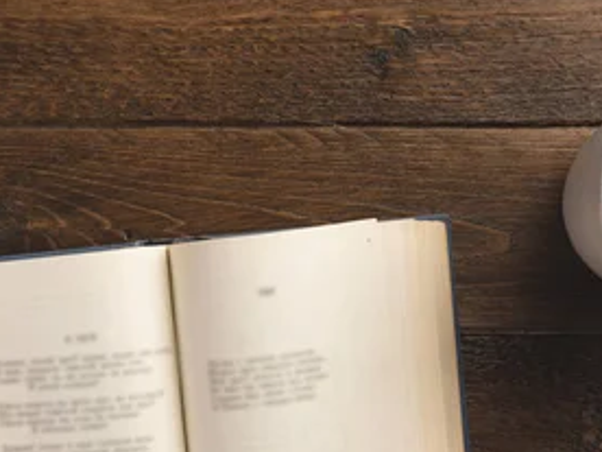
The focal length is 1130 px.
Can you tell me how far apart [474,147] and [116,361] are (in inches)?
10.5

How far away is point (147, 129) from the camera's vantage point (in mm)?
724

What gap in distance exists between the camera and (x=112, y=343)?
0.68m

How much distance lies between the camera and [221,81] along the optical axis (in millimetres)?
729

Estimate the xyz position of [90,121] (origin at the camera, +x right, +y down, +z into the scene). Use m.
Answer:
(-0.14, -0.07, 0.72)

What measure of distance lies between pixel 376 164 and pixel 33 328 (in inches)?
9.5

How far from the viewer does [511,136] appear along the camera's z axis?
2.43 feet

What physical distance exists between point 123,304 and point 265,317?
0.29 ft

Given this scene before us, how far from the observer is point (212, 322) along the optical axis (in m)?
0.67

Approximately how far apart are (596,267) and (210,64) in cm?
27

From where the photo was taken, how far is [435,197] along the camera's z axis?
0.73 m

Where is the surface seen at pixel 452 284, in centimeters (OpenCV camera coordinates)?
(10, 4, 73)

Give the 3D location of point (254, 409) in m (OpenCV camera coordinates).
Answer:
(-0.03, 0.11, 0.67)

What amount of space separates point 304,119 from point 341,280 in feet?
0.38

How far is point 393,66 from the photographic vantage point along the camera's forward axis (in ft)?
2.42

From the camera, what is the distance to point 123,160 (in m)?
0.72

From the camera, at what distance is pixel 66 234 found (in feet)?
2.34

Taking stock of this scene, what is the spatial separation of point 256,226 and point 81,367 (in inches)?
5.6
